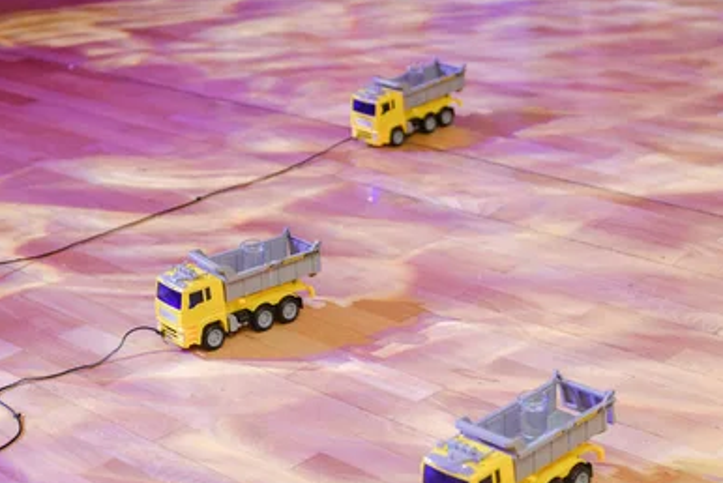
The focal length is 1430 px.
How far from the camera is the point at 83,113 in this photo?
11.8 feet

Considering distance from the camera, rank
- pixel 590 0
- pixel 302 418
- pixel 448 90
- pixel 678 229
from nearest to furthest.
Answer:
pixel 302 418
pixel 678 229
pixel 448 90
pixel 590 0

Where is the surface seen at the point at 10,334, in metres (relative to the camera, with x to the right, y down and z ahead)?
(-0.61, 0.16, 2.46)

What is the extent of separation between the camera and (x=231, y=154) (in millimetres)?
3235

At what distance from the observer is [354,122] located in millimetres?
3221

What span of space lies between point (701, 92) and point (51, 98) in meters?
1.66

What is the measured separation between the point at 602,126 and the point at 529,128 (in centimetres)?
17

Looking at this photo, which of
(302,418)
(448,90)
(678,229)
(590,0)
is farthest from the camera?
(590,0)

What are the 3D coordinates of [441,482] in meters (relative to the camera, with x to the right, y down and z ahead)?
(0.10, 0.30, 1.80)

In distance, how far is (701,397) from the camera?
212 centimetres

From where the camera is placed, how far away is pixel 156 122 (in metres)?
3.49

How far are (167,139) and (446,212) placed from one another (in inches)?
32.8

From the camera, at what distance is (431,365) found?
227 cm

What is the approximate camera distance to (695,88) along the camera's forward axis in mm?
3484

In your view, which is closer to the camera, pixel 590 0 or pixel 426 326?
pixel 426 326

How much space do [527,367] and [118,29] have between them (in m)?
2.52

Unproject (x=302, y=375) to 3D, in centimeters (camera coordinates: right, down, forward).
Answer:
(-9, 21, 227)

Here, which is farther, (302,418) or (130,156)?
(130,156)

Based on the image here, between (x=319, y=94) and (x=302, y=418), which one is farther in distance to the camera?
(x=319, y=94)

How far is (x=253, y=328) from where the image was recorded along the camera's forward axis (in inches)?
95.2

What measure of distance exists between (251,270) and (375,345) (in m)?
0.24

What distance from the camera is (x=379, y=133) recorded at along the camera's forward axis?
3181 millimetres

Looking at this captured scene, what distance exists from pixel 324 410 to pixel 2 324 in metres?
0.67
